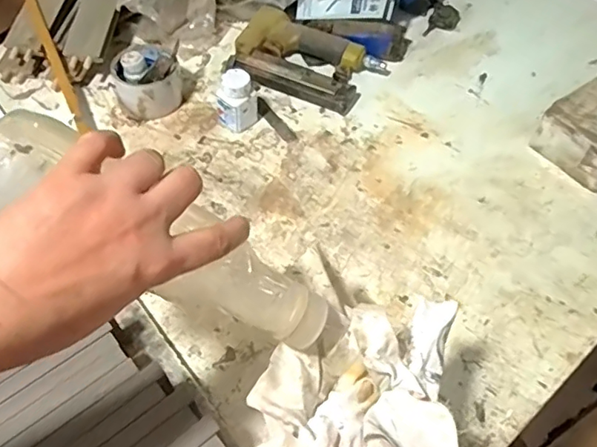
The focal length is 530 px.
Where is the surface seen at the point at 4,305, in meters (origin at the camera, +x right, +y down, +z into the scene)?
(-0.125, 0.035, 0.226)

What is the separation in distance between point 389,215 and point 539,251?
165mm

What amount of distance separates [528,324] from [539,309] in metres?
0.02

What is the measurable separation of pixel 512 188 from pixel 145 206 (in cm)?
49.6

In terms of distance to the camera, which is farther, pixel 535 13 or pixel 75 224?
pixel 535 13

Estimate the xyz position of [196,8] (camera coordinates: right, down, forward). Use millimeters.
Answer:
(-147, -311, 774)

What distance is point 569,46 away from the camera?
805 mm

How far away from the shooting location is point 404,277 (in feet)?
1.84

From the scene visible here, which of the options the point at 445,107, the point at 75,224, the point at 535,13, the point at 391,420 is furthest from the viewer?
the point at 535,13

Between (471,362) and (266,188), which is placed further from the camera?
(266,188)

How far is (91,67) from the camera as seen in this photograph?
738 millimetres

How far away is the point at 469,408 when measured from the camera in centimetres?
47.7

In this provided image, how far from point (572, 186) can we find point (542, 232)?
0.09 metres

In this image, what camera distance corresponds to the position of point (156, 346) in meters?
0.50

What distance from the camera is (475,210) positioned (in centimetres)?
61.4

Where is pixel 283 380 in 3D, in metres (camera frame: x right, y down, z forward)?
(-0.011, 0.114, 0.389)

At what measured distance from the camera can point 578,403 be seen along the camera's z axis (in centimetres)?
127.1

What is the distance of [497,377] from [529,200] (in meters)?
0.23

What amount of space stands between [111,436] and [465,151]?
19.98 inches

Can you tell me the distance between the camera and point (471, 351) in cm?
51.1

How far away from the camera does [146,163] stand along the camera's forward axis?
280 mm

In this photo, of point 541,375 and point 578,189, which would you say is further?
point 578,189

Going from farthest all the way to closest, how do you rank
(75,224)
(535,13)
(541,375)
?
(535,13) > (541,375) > (75,224)
